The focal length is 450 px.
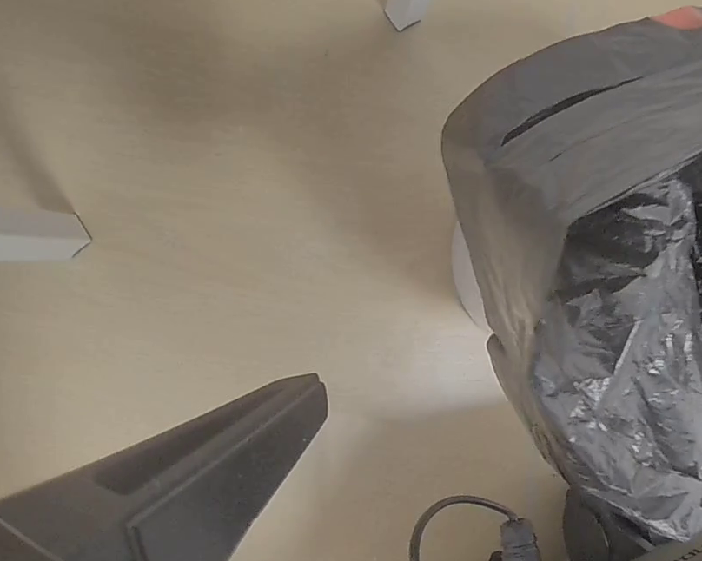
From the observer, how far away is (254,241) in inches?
14.71

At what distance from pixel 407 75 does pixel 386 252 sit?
154mm

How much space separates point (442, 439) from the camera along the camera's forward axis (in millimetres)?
397

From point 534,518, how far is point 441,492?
0.102 meters

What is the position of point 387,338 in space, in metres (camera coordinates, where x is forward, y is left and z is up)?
(0.386, -0.028, -0.048)

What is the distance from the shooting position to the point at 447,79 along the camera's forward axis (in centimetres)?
36.9

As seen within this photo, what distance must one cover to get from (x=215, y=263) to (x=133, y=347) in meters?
0.097

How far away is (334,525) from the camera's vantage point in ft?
1.310

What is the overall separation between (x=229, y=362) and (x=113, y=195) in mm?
158

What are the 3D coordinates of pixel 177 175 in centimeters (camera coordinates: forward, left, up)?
(36.6, 14.1, 7.6)

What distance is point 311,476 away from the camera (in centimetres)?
39.4

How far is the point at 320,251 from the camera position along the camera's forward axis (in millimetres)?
377

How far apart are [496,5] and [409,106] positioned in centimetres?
14.0

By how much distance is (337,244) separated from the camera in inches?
14.85

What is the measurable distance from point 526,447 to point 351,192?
28.0 cm

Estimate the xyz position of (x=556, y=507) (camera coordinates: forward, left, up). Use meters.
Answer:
(0.408, -0.182, -0.236)

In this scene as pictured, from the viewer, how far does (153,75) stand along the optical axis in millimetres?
357

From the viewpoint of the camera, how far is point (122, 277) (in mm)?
372
